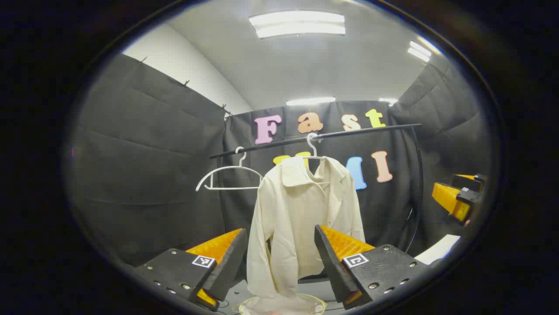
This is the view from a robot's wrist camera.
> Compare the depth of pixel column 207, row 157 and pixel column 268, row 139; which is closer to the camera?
Pixel column 207, row 157
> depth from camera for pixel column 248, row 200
44.1 inches
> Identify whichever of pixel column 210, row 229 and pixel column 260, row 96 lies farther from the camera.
Pixel column 260, row 96
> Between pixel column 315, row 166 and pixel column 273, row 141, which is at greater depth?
Pixel column 273, row 141
